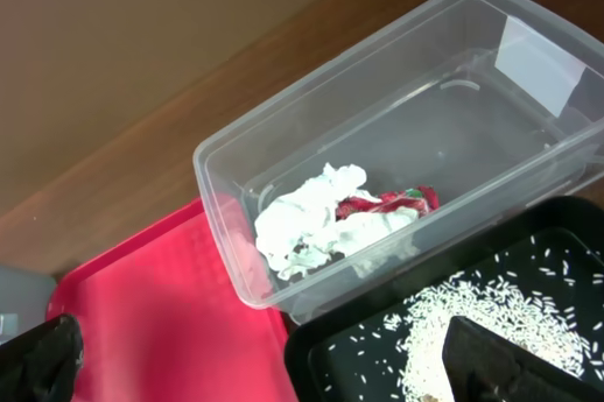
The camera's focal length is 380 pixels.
<question>How far left/right must the TCP travel to sit in line with the black tray @ (567, 225) in m?</question>
<answer>right by 0.249 m</answer>
<question>i need the depth for the black tray @ (567, 225)
I need it in m.</question>
<answer>0.308 m</answer>
